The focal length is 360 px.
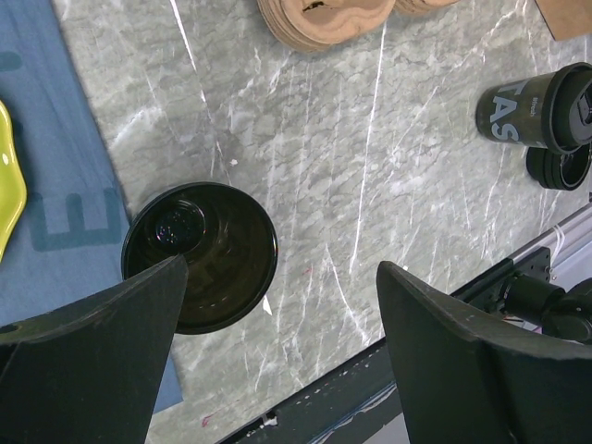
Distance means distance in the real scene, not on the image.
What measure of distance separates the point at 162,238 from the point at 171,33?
5.95 inches

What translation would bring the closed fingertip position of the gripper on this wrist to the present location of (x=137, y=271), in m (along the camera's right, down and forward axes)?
(-0.081, 0.008, 0.049)

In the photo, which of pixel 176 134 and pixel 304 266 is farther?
pixel 304 266

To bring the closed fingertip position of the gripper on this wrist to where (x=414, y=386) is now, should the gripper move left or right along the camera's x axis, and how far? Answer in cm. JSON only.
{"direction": "right", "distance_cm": 4.0}

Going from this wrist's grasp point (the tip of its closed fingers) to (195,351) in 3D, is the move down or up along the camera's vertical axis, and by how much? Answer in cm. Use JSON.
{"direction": "down", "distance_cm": 9.7}

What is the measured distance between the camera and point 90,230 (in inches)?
10.19

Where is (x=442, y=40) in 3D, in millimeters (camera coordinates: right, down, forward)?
(159, -198, 385)

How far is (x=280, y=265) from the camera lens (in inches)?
13.65

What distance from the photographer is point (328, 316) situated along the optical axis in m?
0.389

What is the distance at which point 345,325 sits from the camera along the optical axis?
1.325 feet

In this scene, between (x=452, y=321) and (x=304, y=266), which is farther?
(x=304, y=266)

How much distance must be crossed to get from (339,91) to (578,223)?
0.535m

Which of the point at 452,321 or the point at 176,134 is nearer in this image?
the point at 452,321

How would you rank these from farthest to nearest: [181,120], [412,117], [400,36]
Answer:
[412,117] > [400,36] > [181,120]

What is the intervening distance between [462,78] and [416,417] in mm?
411

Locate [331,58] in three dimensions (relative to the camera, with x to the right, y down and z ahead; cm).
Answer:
(3.3, -15.0, 32.7)

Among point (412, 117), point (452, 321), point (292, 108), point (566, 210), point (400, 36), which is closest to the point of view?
point (452, 321)

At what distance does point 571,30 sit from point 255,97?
0.436 metres

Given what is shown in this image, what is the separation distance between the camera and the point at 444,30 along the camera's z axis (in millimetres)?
383

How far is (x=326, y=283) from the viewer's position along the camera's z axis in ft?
1.241

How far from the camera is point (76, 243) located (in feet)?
0.842

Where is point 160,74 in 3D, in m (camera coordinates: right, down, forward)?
(-0.099, -0.110, 0.264)

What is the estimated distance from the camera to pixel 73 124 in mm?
241

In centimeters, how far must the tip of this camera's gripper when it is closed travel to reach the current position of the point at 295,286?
21.6

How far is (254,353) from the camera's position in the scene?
0.354m

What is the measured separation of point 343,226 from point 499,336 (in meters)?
0.299

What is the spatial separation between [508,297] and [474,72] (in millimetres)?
316
